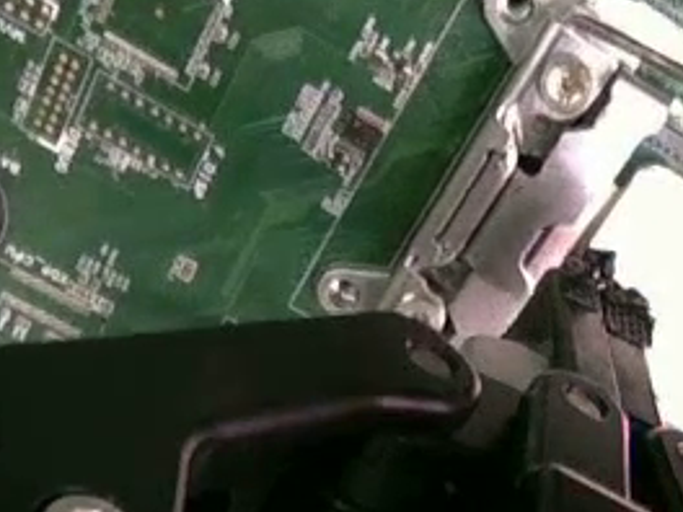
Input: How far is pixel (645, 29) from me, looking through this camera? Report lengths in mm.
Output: 153 mm.
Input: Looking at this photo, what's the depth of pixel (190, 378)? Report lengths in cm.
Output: 9.3 cm.
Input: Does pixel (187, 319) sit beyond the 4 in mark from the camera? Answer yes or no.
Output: Yes.
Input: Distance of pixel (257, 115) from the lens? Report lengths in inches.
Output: 6.8 in.
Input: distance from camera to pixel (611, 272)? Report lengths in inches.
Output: 6.2 in.
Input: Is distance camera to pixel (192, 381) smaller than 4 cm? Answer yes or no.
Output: No.
